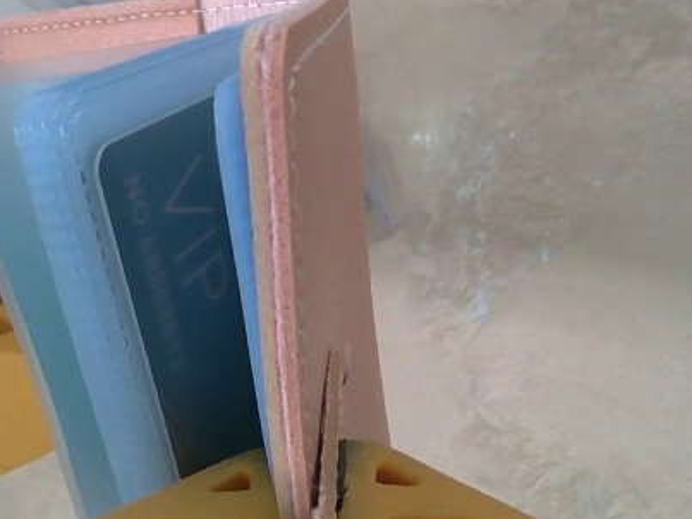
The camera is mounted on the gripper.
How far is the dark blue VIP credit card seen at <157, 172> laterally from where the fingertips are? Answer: 0.020 m to the left
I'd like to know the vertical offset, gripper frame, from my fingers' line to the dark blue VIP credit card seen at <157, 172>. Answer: 0.043 m up
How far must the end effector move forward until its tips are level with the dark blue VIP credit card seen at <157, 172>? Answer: ~0.008 m
